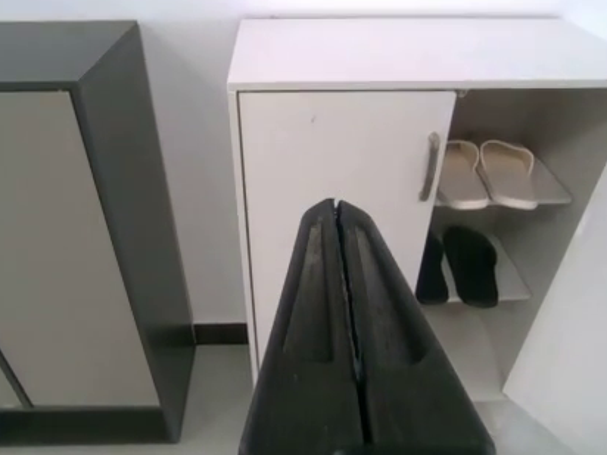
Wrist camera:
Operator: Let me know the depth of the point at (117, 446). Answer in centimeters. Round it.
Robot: 99 centimeters
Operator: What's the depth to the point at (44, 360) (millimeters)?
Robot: 817 millimeters
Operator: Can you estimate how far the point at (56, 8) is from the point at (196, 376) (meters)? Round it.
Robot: 0.77 meters
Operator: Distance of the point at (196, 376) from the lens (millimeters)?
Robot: 1110 millimeters
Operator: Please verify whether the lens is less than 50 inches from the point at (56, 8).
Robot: yes
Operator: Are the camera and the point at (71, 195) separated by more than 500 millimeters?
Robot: yes
